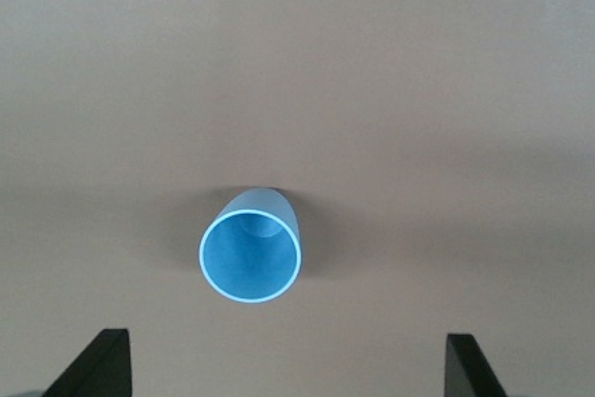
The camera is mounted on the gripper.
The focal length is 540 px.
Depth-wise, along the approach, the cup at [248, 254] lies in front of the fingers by 321 mm.
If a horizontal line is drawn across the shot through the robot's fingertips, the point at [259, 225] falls above it.
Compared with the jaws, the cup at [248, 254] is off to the left.
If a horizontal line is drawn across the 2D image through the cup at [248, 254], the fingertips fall below it.
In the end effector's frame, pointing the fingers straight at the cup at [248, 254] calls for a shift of 58 mm left and 75 mm down.
